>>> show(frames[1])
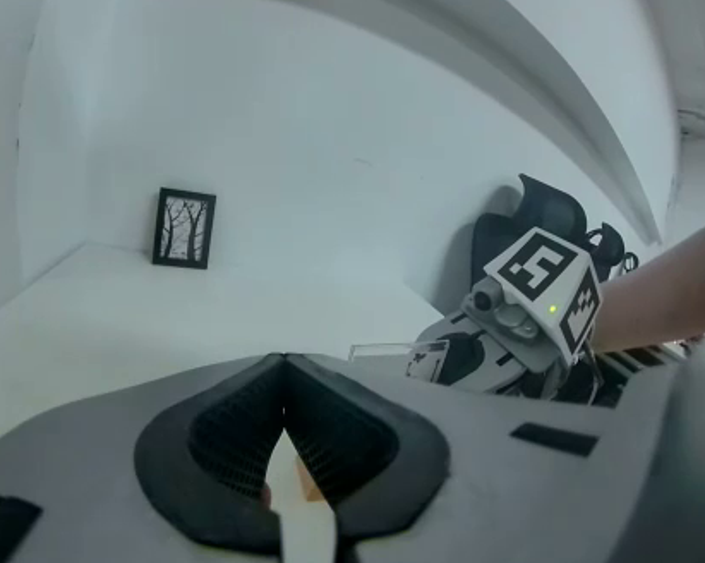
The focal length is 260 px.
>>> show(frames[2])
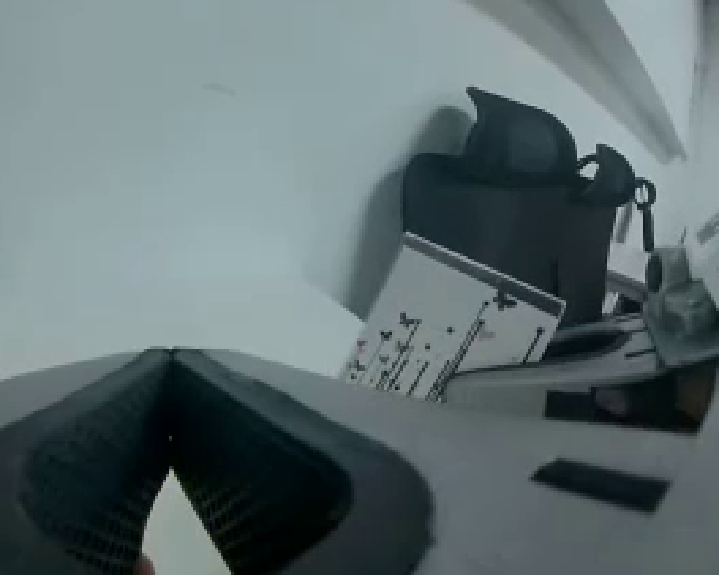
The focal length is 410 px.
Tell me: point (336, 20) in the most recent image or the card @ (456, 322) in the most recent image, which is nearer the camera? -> the card @ (456, 322) in the most recent image
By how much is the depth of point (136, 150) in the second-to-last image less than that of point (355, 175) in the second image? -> 396 mm
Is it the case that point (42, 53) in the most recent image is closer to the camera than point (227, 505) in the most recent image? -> no
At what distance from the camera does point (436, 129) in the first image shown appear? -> roughly 581 mm
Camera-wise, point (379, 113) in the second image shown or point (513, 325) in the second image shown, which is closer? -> point (513, 325) in the second image shown
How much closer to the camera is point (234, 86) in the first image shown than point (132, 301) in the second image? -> 118 mm
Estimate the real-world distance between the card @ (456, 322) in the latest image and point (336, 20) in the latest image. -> roughly 526 mm
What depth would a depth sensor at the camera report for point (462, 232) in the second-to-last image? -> roughly 764 mm
